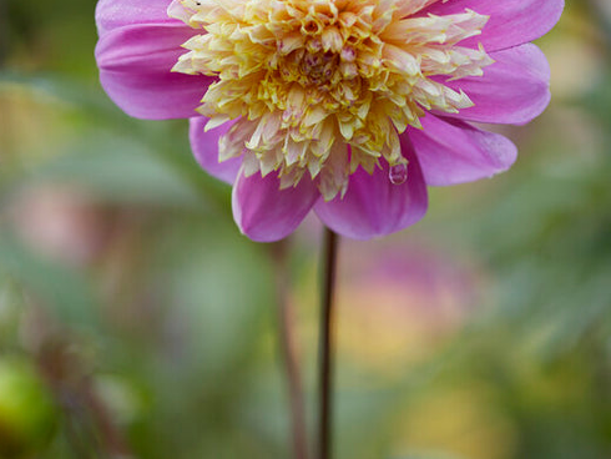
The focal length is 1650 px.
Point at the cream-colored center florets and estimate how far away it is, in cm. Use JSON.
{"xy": [328, 49], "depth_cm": 30.3}
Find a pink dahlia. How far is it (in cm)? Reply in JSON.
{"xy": [332, 26], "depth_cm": 30.6}
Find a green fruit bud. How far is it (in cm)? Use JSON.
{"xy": [8, 409], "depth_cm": 35.9}
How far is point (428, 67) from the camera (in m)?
0.304
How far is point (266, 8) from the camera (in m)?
0.304
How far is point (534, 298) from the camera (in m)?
0.480
